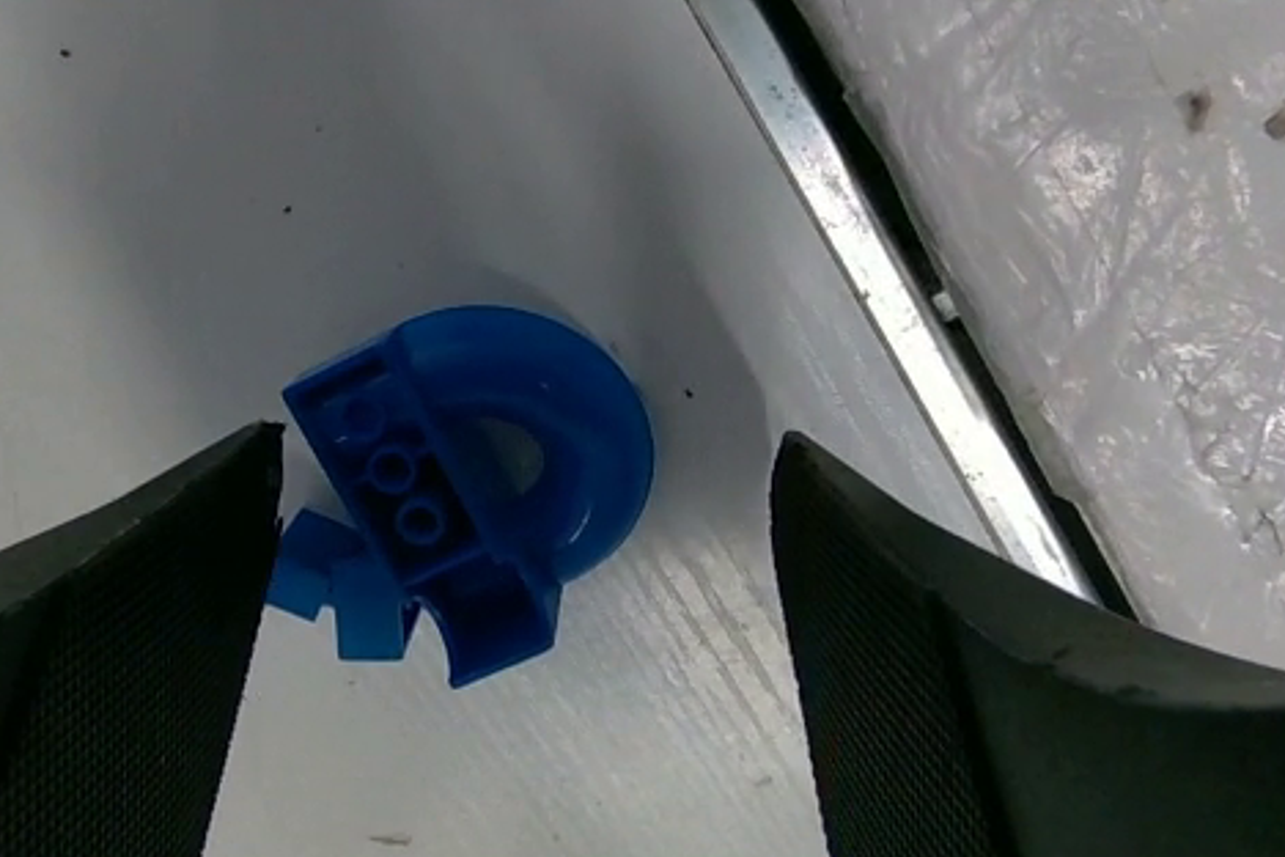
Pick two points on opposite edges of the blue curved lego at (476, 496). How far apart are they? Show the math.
True span ≈ 4.4 cm
Endpoints: (331, 485), (640, 510)
Span in pixels = sqrt((640 - 331)^2 + (510 - 485)^2) = 310 px
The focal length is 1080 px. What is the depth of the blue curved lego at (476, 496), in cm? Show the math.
Depth = focal length * true span / span in pixels = 1080 * 4.4 / 310 = 15.3 cm
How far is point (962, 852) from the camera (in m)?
0.078
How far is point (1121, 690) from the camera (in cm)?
6.4
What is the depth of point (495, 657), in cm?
14.9
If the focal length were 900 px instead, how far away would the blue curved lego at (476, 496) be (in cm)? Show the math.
Depth = focal length * true span / span in pixels = 900 * 4.4 / 310 = 12.8 cm
